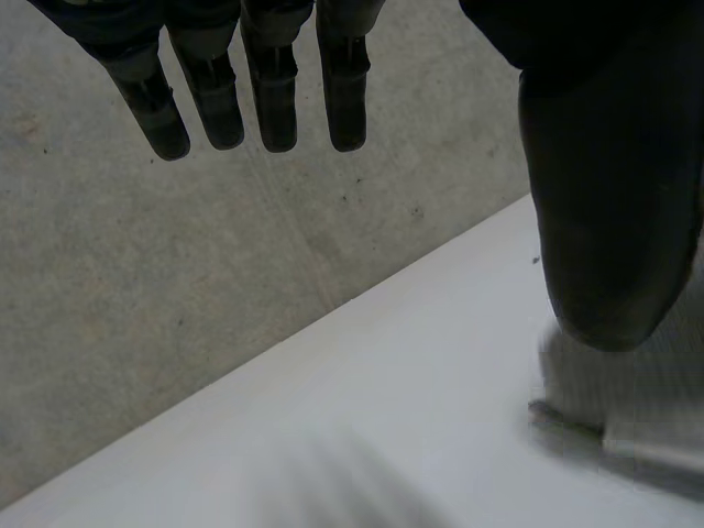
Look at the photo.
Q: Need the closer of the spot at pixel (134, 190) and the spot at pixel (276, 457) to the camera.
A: spot at pixel (276, 457)
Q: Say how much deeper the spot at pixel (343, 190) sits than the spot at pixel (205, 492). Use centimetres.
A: 31.9
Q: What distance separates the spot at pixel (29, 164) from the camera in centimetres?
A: 53.5
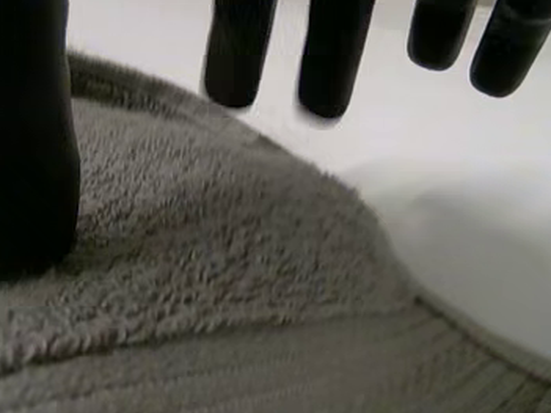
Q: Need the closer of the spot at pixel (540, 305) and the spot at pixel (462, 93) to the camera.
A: spot at pixel (540, 305)
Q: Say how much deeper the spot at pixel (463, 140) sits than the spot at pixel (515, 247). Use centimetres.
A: 8.5
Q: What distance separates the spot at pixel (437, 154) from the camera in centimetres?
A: 28.7
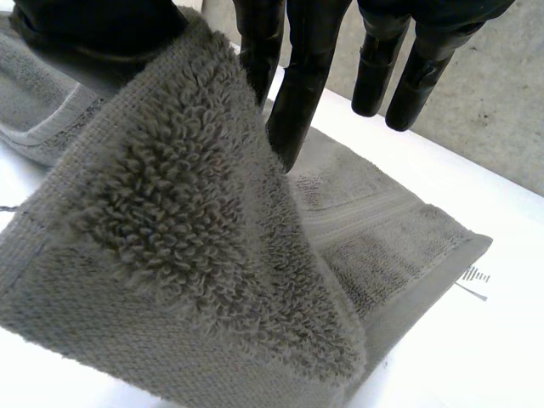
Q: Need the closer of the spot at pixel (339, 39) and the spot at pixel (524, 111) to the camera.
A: spot at pixel (524, 111)
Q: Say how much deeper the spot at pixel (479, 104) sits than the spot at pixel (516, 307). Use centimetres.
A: 27.2
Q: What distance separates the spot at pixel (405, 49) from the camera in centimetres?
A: 64.0
